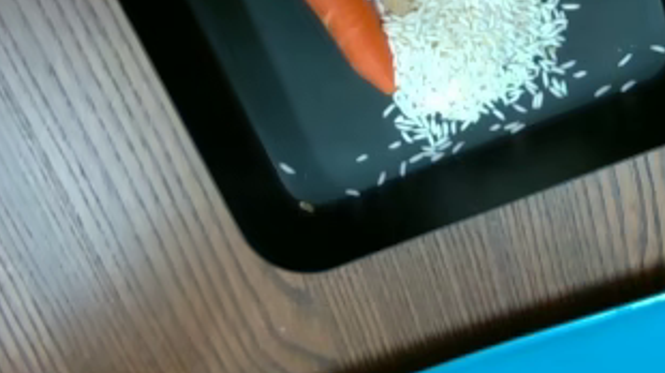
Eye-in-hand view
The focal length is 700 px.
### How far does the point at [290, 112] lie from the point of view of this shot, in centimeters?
28.1 centimeters

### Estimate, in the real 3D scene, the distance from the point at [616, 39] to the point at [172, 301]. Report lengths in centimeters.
22.0 centimeters

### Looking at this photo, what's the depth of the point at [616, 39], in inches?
10.2 inches

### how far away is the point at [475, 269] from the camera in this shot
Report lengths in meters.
0.304 meters

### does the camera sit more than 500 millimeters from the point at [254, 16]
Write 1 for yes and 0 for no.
0

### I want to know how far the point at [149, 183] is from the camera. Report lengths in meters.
0.302 meters

